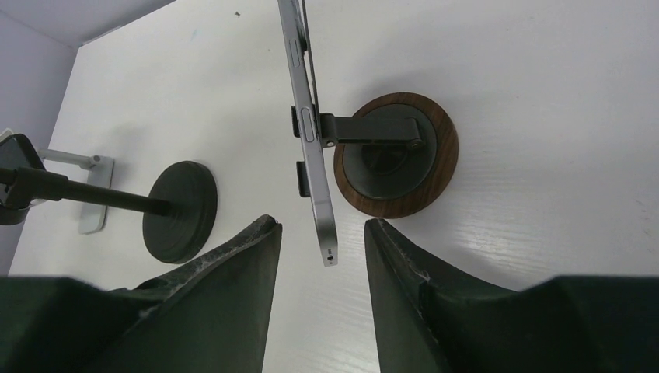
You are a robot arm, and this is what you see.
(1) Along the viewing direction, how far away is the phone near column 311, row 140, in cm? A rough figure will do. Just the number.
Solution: 14
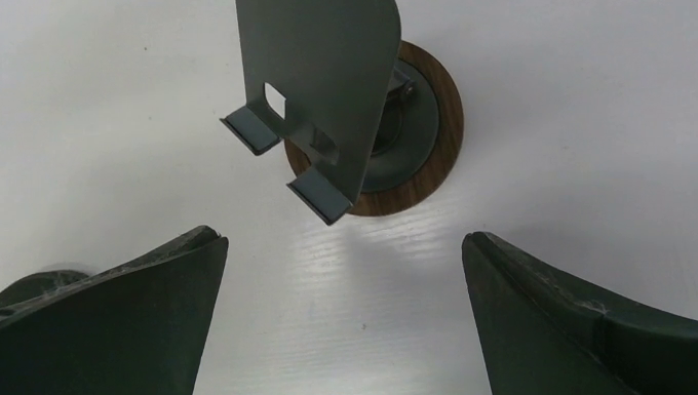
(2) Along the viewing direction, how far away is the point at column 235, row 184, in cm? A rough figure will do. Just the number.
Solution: 25
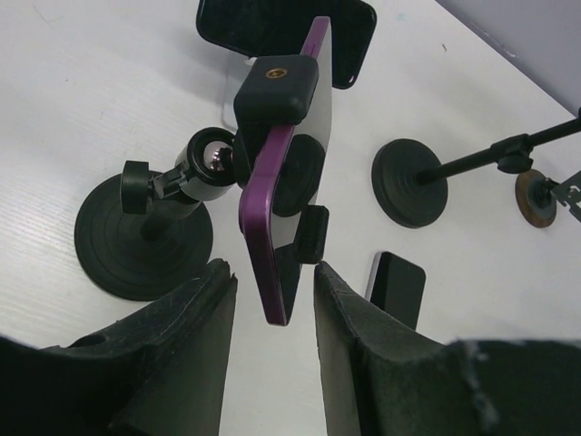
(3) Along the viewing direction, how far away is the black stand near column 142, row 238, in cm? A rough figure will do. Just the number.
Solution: 32
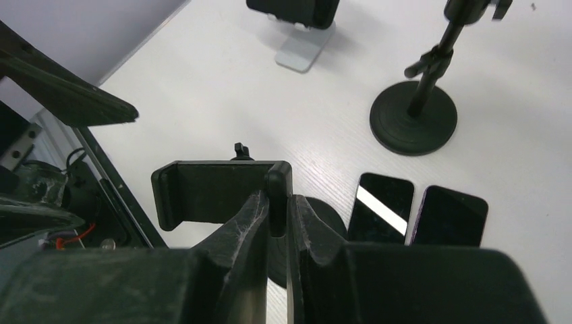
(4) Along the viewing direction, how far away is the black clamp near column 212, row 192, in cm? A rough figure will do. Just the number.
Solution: 16
